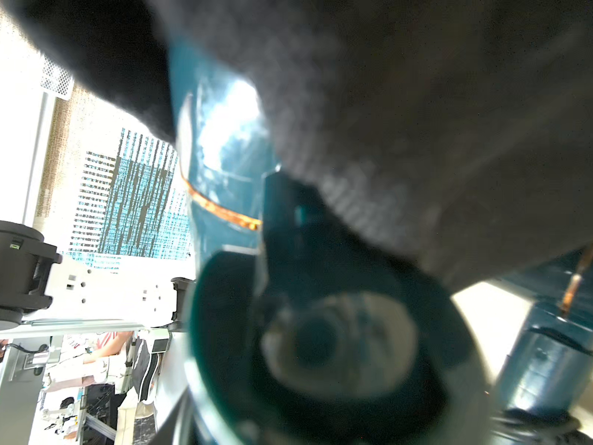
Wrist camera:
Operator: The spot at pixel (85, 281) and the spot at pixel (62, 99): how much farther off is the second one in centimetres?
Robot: approximately 21.5 centimetres
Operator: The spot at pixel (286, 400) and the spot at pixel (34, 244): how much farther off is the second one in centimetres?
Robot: approximately 19.4 centimetres
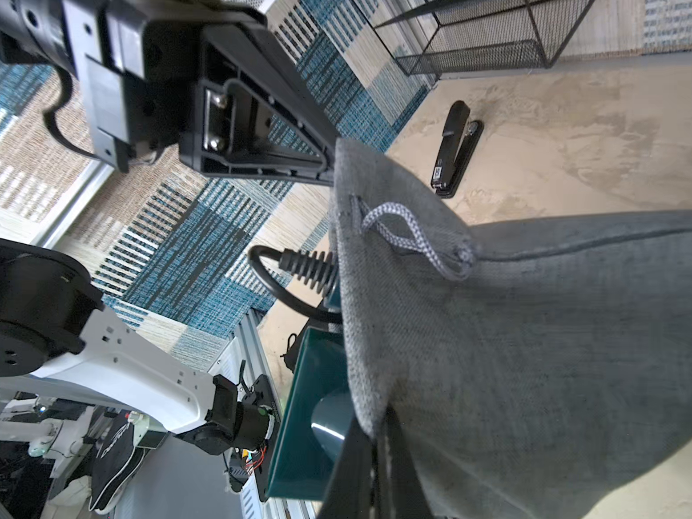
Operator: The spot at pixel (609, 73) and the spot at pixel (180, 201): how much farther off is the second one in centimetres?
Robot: approximately 26.2 centimetres
